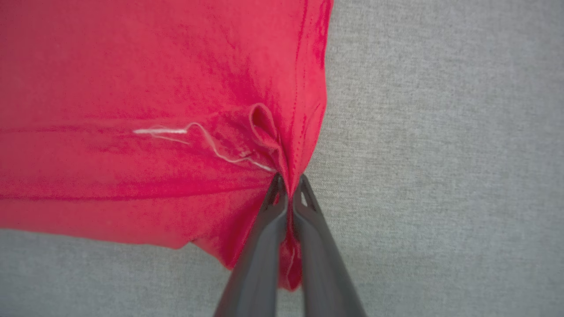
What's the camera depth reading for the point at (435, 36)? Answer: It's about 5.0 inches away.
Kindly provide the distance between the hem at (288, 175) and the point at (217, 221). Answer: They're about 1.9 inches apart.
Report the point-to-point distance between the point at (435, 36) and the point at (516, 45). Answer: About 2.3 inches, straight-line.
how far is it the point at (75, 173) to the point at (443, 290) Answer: They're about 8.6 inches apart.
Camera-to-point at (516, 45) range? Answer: I'd estimate 5.0 inches.
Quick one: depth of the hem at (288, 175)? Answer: It's roughly 4.1 inches from the lens.
